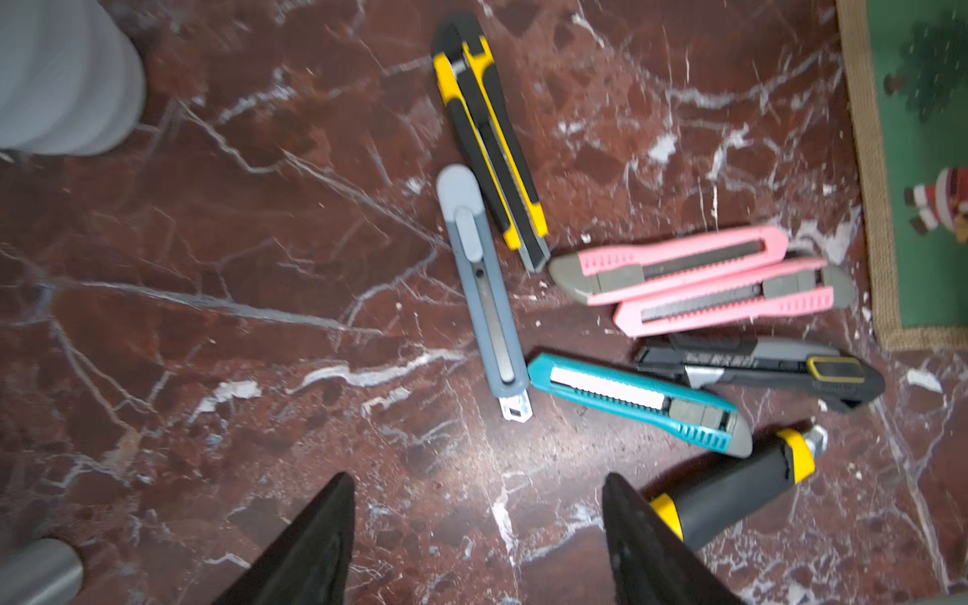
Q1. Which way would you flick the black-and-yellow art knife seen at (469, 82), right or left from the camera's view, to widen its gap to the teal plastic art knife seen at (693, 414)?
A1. left

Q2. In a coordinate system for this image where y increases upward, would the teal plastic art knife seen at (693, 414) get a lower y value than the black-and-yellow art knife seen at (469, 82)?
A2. yes

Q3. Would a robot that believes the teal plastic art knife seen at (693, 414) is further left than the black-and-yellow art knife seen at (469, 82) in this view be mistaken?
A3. yes

